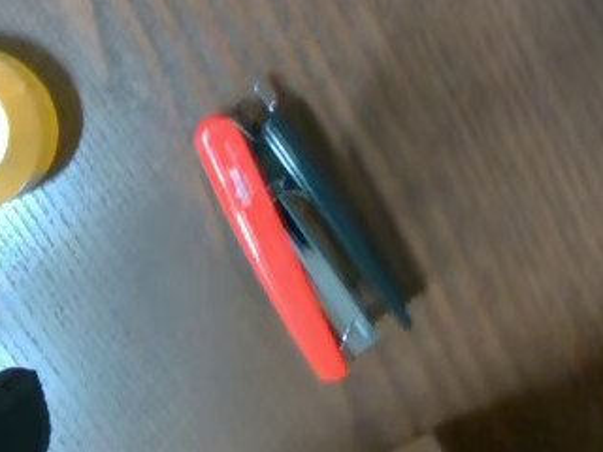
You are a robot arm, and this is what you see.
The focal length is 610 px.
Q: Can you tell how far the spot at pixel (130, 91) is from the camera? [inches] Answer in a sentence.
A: The distance between the lens and the spot at pixel (130, 91) is 8 inches.
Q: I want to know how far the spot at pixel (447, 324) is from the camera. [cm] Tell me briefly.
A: The spot at pixel (447, 324) sits 24 centimeters from the camera.
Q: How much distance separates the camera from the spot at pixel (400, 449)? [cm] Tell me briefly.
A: The depth of the spot at pixel (400, 449) is 25 centimeters.
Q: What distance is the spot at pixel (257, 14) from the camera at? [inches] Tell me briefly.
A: The spot at pixel (257, 14) sits 8 inches from the camera.
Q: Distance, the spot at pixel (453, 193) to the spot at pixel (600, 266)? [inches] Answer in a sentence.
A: A string stretched from the spot at pixel (453, 193) to the spot at pixel (600, 266) would measure 3 inches.
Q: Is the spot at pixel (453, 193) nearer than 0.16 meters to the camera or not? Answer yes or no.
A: No
